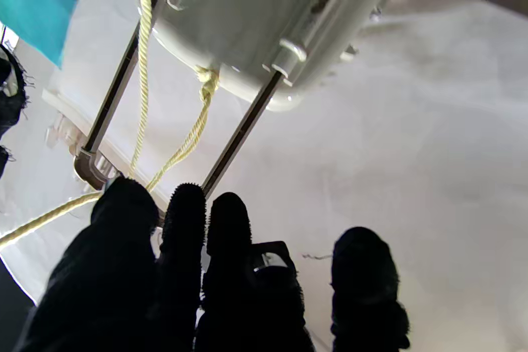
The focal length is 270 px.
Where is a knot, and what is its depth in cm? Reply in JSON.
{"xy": [208, 75], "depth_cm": 21.7}
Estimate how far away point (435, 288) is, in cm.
35.9
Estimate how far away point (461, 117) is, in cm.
36.6
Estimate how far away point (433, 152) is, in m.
0.38
